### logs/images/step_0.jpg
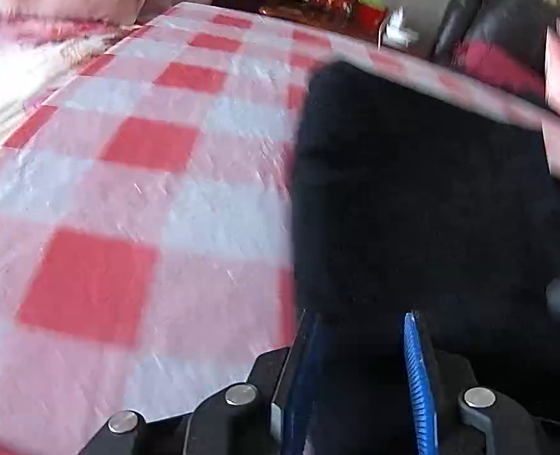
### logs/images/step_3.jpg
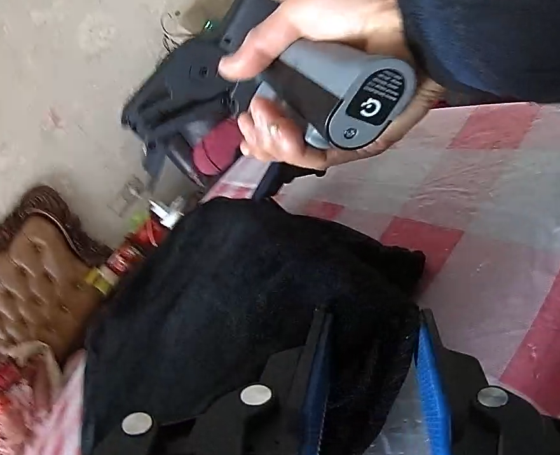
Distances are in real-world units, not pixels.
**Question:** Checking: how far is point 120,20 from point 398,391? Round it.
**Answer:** The distance is about 175 cm.

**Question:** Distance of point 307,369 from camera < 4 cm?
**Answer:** no

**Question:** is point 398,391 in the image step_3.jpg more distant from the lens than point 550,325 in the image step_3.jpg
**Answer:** yes

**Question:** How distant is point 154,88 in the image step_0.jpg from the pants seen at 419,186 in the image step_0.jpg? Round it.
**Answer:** Around 21 cm, point to point.

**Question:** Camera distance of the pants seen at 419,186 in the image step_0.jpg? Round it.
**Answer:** Its depth is about 22 cm.

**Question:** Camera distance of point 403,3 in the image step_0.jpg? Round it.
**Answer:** That's 139 cm.

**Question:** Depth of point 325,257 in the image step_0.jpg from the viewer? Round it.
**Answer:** Looks like 18 cm.

